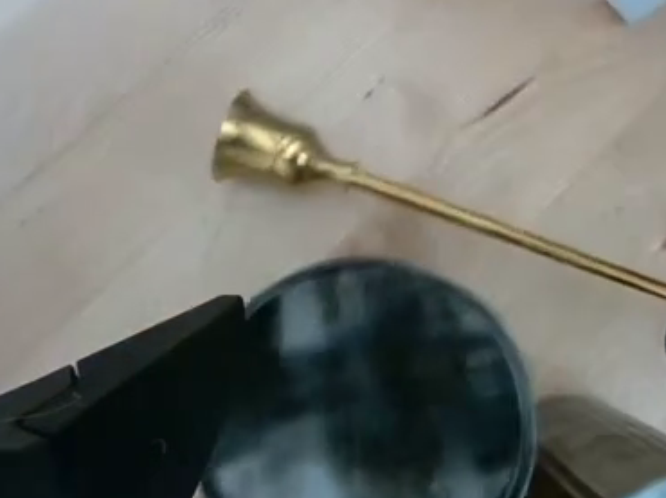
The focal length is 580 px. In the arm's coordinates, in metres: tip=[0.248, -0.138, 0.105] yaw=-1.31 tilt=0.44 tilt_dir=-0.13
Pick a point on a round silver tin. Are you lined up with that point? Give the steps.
Round silver tin: pixel (366, 387)
Going straight down, the gripper lands at: (422, 309)
Gap right in the picture: about -0.013 m
Gap up in the picture: about -0.018 m
Picture right, in the arm's axes = (cos(yaw), sin(yaw)) = (cos(-1.31), sin(-1.31)) = (0.258, -0.966)
Picture up, in the arm's axes = (-sin(yaw), cos(yaw)) = (0.966, 0.258)
Move = gap right * picture right + gap up * picture up = -0.013 * (0.258, -0.966) + (-0.018) * (0.966, 0.258) = (-0.021, 0.008) m
New position = tip + move = (0.248, -0.138) + (-0.021, 0.008) = (0.227, -0.130) m
Length of the move = sqrt((-0.021)^2 + 0.008^2) = 0.022 m
Lined up (within 0.02 m)? 0.022 >= 0.02, so no
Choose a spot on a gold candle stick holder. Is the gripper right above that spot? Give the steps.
Gold candle stick holder: pixel (540, 243)
Going straight down, the gripper lands at: (422, 309)
Gap right in the picture: about 0.064 m
Gap up in the picture: about 0.016 m
Picture right, in the arm's axes = (cos(yaw), sin(yaw)) = (cos(-1.31), sin(-1.31)) = (0.258, -0.966)
Picture up, in the arm's axes = (-sin(yaw), cos(yaw)) = (0.966, 0.258)
Move = gap right * picture right + gap up * picture up = 0.064 * (0.258, -0.966) + 0.016 * (0.966, 0.258) = (0.032, -0.058) m
New position = tip + move = (0.248, -0.138) + (0.032, -0.058) = (0.280, -0.196) m
Length of the move = sqrt(0.032^2 + (-0.058)^2) = 0.066 m
Lined up (within 0.02 m)? 0.066 >= 0.02, so no
